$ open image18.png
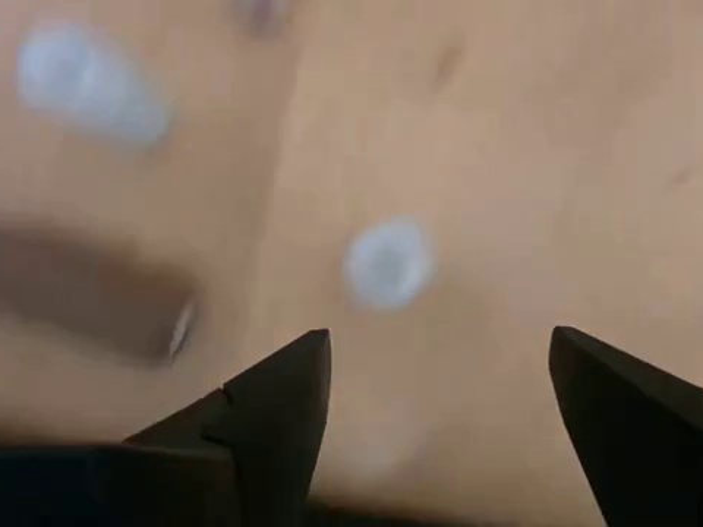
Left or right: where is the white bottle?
left

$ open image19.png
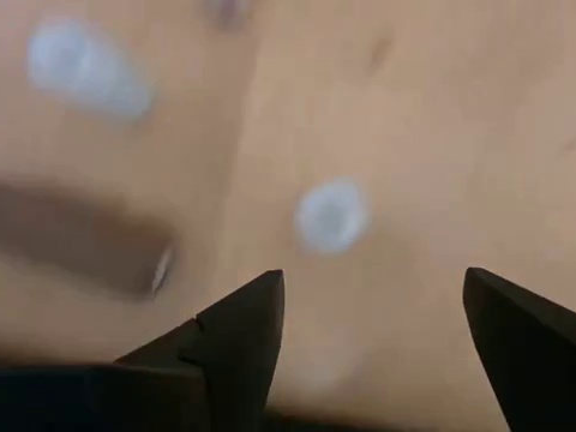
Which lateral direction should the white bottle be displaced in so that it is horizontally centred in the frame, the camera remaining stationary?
right

